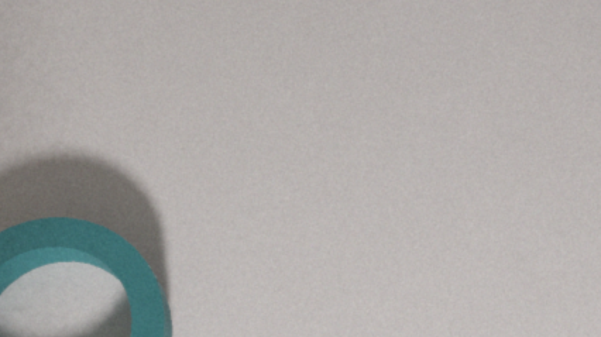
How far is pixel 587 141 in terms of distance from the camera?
475 millimetres

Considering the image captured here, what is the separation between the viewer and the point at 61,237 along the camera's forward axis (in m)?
0.439

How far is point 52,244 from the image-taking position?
0.438m

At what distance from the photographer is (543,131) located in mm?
478

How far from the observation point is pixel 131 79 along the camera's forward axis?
496mm

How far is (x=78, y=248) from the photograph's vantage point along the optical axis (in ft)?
1.433
